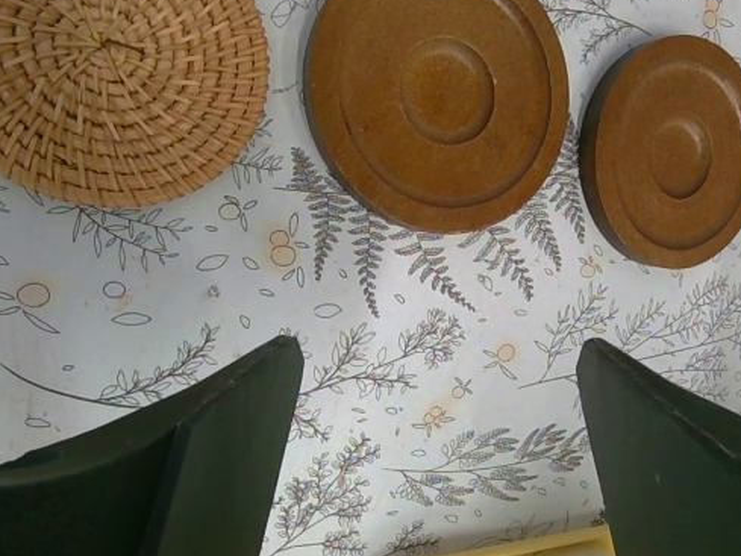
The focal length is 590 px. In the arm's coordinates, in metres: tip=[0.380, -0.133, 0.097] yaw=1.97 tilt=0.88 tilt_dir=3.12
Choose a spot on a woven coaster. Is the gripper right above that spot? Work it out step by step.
Woven coaster: at (108, 49)
Spot straight below the gripper: (340, 304)
Gap right in the image: about -0.074 m
Gap up in the image: about 0.084 m
Image right, in the arm's axes = (cos(yaw), sin(yaw)) = (cos(1.97), sin(1.97)) = (-0.389, 0.921)
Image up, in the arm's axes = (-sin(yaw), cos(yaw)) = (-0.921, -0.389)
Move = gap right * image right + gap up * image up = -0.074 * (-0.389, 0.921) + 0.084 * (-0.921, -0.389) = (-0.049, -0.101) m
Goal = tip + move = (0.380, -0.133) + (-0.049, -0.101) = (0.331, -0.234) m
Distance to move = sqrt((-0.049)^2 + (-0.101)^2) = 0.112 m
Lined up (within 0.02 m)? 0.112 >= 0.02, so no
